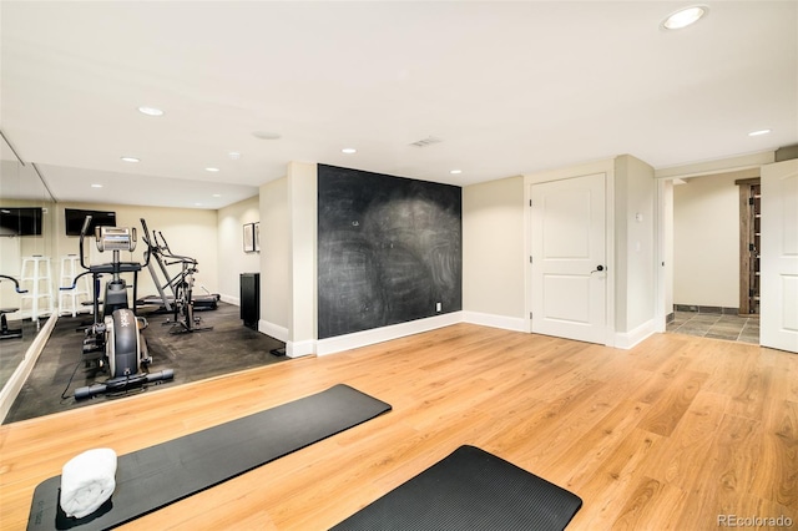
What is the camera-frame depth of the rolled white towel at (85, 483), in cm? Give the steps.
Edge pixels: (88, 450), (88, 515)
Real size across the line of sight ≈ 30.5 cm
Size in the image = 515 - 450 = 65 px
Focal length ≈ 350 px
Depth = focal length · real size / size in the image = 350 · 30.5 / 65 = 164.2 cm
